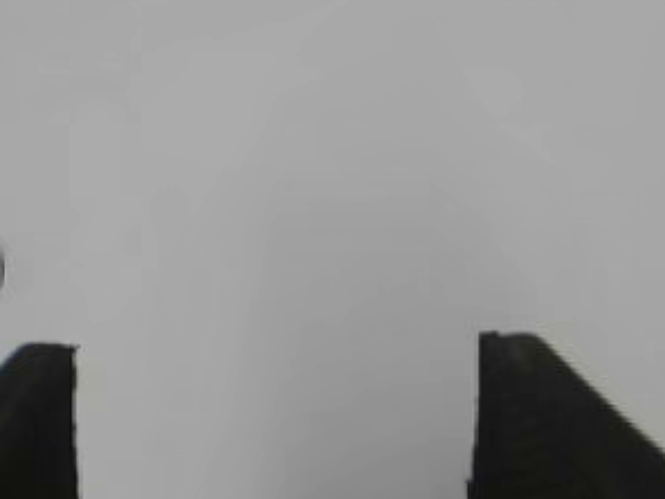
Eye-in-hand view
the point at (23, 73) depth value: 0.46 metres
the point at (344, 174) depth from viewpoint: 0.43 metres
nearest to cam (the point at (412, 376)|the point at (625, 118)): The point at (412, 376)
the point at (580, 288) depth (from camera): 0.41 metres
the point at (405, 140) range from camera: 0.44 metres
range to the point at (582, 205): 0.43 metres
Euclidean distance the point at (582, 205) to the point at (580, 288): 0.04 metres
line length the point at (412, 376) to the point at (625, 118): 0.15 metres
